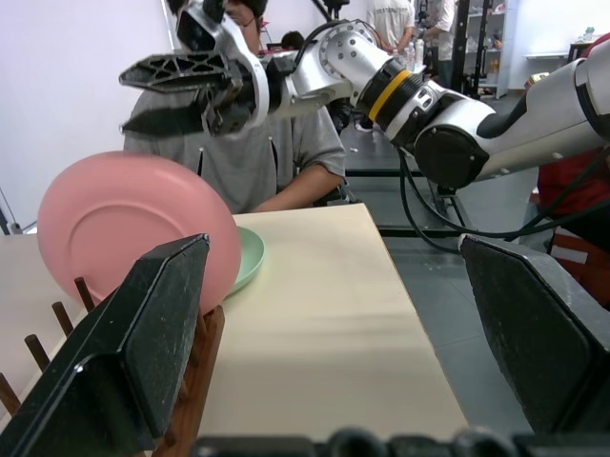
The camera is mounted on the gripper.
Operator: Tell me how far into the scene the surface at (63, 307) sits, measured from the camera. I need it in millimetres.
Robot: Its depth is about 318 millimetres.
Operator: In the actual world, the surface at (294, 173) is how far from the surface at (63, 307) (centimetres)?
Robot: They're about 76.6 centimetres apart.
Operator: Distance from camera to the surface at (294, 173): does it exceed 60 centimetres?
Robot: Yes.
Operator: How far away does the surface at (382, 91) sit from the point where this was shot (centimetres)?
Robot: 34.3 centimetres or so.
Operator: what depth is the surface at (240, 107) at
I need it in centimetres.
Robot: 32.2 centimetres.
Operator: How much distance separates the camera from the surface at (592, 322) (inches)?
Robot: 2.5 inches or so.
